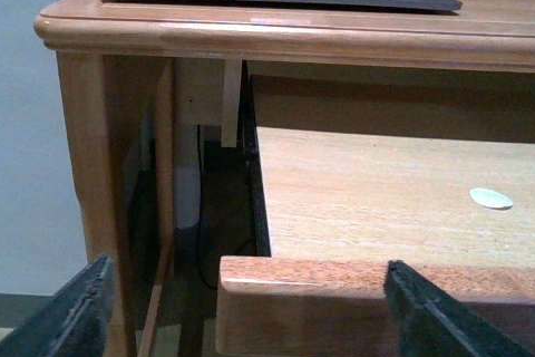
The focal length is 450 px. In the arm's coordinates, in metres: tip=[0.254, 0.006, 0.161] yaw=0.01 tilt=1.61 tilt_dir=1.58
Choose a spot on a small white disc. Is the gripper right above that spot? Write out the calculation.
Small white disc: at (490, 199)
Where the gripper would land: below the image
Error right in the image ≈ 0.170 m
Error up in the image ≈ 0.156 m
Image right, in the arm's axes = (cos(yaw), sin(yaw)) = (cos(0.01), sin(0.01)) = (1.000, 0.010)
Image up, in the arm's axes = (-sin(yaw), cos(yaw)) = (-0.010, 1.000)
Move = error right * image right + error up * image up = 0.170 * (1.000, 0.010) + 0.156 * (-0.010, 1.000) = (0.168, 0.158) m
Goal = tip + move = (0.254, 0.006) + (0.168, 0.158) = (0.422, 0.164) m
Length of the move = sqrt(0.168^2 + 0.158^2) = 0.231 m
Lined up (within 0.02 m)? 0.231 >= 0.02, so no
